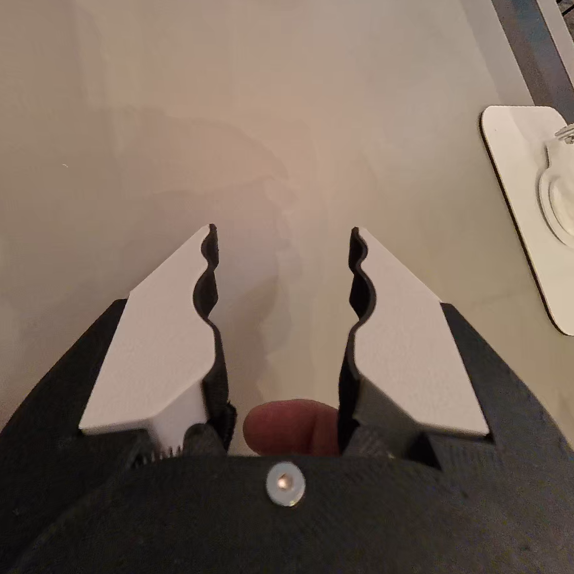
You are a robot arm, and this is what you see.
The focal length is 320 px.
I'm trying to tell which is farther from the camera, the point at (454, 184) or the point at (449, 402). Reply in plain English. Between the point at (449, 402) and the point at (454, 184), the one that lies farther from the camera is the point at (454, 184).
Which sits further from the lens, the point at (495, 80) or the point at (99, 298)? Reply in plain English. Of the point at (99, 298) and the point at (495, 80), the one with the larger depth is the point at (495, 80).
Let me know the depth of the point at (335, 191). Reply in plain English. The camera is separated from the point at (335, 191) by 208 millimeters.
Say how far the point at (495, 80) is from the point at (454, 184). Reply in plain English. Measured point to point, the point at (495, 80) and the point at (454, 184) are 159 millimeters apart.
What depth would a depth sensor at the camera report for the point at (186, 52)? Reply in plain English. In this image, the depth of the point at (186, 52) is roughly 174 millimeters.
